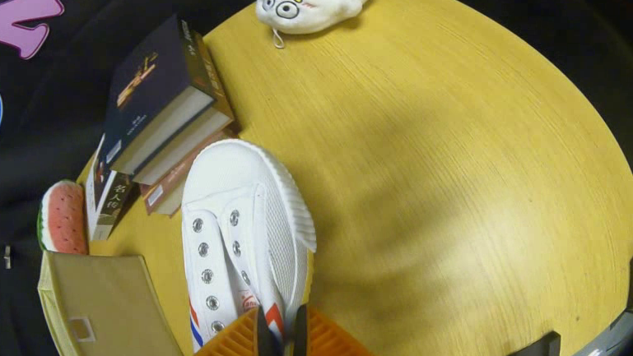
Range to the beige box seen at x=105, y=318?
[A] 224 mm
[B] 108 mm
A
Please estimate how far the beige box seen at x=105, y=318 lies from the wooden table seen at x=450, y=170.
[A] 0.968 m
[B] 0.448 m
B
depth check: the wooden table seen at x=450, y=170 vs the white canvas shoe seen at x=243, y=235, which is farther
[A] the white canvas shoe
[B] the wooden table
B
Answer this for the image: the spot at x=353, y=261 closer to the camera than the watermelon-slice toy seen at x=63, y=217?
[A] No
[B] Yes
B
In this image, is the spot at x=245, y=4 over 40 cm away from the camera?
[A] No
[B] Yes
B
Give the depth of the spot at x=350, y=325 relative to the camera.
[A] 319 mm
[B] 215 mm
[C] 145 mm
B
